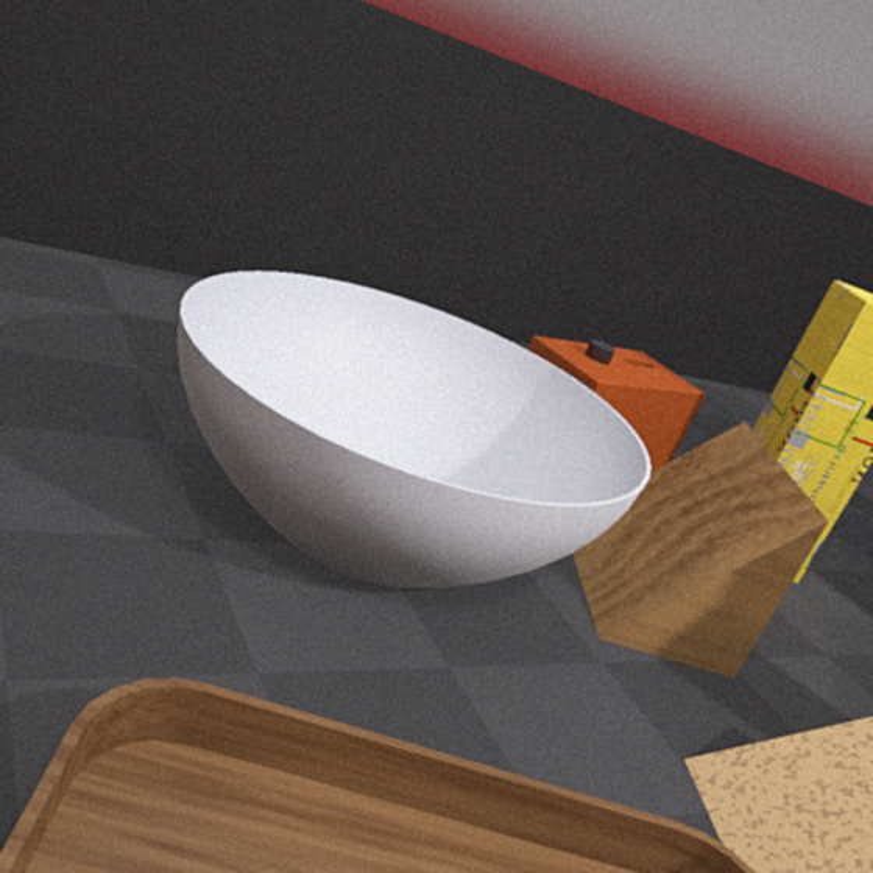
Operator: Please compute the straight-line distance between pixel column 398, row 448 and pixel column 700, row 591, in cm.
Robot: 12.9
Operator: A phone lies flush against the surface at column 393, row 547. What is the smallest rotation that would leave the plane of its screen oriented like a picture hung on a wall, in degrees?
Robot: 33
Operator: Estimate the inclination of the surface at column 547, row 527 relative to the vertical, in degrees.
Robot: 11
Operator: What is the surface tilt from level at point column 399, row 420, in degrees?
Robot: 45
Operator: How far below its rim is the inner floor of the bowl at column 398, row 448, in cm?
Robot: 5.8
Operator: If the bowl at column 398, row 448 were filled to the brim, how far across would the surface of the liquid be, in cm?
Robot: 15.8
